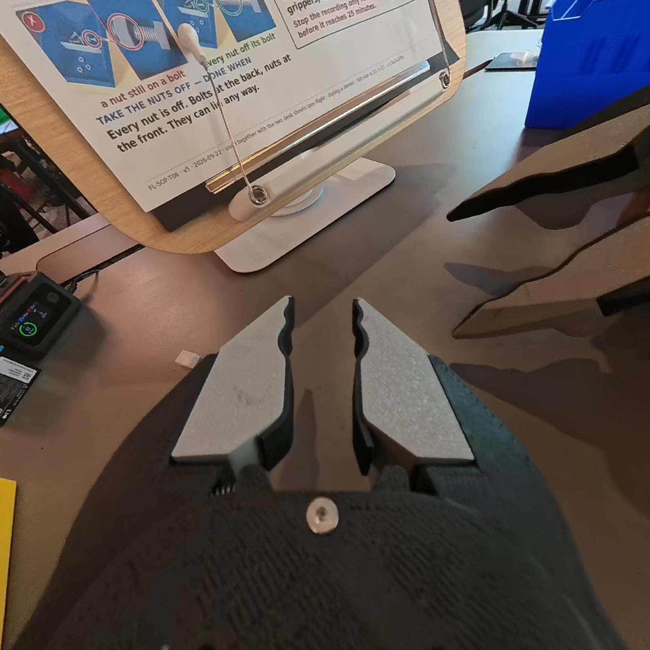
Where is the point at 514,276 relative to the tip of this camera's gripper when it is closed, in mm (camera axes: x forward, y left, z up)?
(55, -144, 22)

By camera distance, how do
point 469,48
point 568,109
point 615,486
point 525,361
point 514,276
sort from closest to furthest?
point 615,486, point 525,361, point 514,276, point 568,109, point 469,48

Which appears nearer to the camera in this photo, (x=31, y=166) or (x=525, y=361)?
(x=525, y=361)

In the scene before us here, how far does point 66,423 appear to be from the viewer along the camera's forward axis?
0.694 feet

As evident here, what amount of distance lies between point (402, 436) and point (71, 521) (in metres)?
0.222

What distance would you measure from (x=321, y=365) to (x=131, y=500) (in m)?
0.146

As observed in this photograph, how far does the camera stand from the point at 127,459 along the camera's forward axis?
0.063 m

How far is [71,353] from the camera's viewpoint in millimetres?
257

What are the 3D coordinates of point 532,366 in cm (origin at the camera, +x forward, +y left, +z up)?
(16.6, -12.7, -2.5)

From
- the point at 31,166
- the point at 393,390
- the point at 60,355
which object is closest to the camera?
the point at 393,390

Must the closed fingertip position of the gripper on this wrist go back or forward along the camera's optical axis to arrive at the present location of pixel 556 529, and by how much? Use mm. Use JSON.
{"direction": "back", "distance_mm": 101}

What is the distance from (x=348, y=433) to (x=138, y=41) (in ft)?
0.808

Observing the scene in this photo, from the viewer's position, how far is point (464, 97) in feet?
1.345

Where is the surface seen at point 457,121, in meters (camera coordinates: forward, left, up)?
(0.372, -0.181, 0.277)

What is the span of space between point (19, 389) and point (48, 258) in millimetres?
242

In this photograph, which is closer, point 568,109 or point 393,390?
point 393,390

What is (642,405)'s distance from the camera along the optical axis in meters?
0.144

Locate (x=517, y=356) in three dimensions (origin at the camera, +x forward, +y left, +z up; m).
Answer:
(0.172, -0.121, -0.020)

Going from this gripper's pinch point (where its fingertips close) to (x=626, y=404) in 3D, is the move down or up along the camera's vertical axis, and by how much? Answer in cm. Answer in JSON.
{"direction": "down", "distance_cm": 5.7}

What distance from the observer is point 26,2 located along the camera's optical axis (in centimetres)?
12.5

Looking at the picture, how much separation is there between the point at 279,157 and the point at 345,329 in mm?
128

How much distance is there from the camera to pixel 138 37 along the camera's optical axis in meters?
0.145

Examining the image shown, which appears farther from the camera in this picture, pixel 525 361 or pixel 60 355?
pixel 60 355

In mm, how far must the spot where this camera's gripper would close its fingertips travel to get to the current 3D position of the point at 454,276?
126

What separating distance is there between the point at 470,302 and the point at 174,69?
23.7 cm

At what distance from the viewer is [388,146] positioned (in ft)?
1.213

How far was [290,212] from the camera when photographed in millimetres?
308
